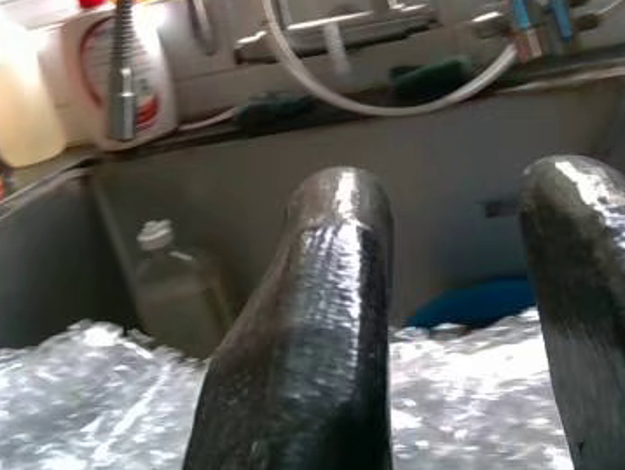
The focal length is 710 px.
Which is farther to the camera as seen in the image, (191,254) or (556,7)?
(191,254)

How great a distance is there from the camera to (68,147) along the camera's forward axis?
30.68 inches

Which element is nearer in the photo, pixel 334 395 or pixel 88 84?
pixel 334 395

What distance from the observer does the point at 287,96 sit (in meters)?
0.64

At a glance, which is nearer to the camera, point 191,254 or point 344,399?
point 344,399

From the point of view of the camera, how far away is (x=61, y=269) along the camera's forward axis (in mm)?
656

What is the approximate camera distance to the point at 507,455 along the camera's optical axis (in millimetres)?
132

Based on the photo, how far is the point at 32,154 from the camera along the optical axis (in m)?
0.75

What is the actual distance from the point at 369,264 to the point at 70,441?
0.437ft

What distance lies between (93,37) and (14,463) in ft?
1.84

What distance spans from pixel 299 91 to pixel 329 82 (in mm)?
41

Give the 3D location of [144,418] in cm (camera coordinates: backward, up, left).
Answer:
(-17.9, -4.5, 4.2)

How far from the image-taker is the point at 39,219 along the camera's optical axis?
642 mm

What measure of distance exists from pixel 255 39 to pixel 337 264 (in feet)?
1.93

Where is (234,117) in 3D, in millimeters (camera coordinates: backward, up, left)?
(-650, 109, 72)

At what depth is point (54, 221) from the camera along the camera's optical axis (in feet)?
2.16

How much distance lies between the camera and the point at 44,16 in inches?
30.12

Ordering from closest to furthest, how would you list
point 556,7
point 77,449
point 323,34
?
1. point 77,449
2. point 556,7
3. point 323,34

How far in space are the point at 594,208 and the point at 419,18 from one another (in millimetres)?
540

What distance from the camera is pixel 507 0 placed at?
40.0cm

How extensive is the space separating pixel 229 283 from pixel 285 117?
175 mm

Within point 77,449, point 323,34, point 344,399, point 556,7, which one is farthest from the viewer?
point 323,34

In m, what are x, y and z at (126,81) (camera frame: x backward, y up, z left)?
(-0.506, 0.111, 0.134)
